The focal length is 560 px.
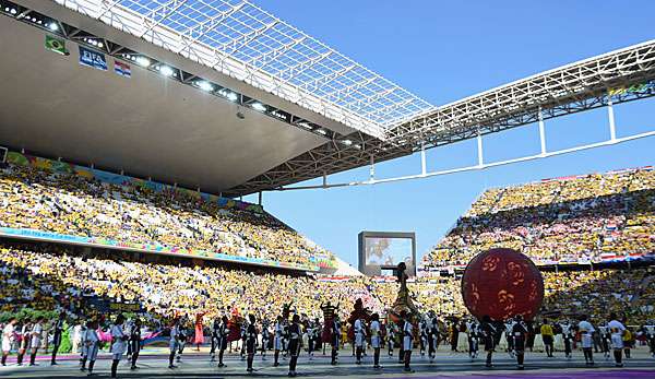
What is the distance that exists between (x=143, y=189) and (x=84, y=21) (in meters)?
22.4

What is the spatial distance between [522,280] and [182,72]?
895 inches

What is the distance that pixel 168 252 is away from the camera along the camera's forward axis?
41.8 m

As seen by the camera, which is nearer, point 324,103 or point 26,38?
point 26,38

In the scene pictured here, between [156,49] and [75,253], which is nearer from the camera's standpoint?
[156,49]

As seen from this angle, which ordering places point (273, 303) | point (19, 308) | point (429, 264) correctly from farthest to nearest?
point (429, 264)
point (273, 303)
point (19, 308)

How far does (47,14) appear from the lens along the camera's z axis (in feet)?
87.8

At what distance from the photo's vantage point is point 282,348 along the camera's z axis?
965 inches

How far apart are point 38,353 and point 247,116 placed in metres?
20.2

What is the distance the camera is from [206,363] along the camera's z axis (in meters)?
19.9

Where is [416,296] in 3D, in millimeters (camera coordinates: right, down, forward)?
(7710, 9271, 48438)

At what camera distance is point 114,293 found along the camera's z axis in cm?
3384

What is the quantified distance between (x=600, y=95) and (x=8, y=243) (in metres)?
38.7

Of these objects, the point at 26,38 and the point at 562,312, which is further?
the point at 562,312

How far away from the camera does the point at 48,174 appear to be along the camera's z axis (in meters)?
41.4

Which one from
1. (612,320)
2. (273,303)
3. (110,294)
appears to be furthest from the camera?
(273,303)

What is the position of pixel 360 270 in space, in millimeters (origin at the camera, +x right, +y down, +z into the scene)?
(3317, 8049, 55688)

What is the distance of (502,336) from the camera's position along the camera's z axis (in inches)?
1101

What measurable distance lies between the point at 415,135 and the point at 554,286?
1664 centimetres

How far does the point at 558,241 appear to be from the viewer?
48562 mm

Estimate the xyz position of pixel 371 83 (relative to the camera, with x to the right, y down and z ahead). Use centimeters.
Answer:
(300, -718, 3791)

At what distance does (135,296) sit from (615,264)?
36.9 meters

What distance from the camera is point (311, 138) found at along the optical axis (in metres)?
42.9
